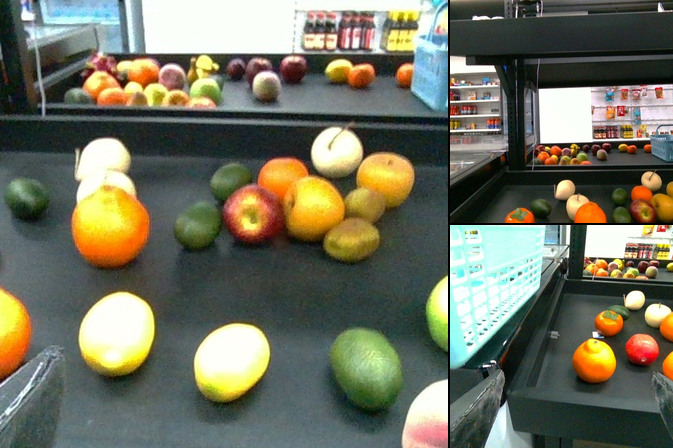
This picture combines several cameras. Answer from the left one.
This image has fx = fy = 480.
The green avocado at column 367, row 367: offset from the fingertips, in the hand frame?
0.118 metres right, 0.213 metres down, 0.228 metres forward
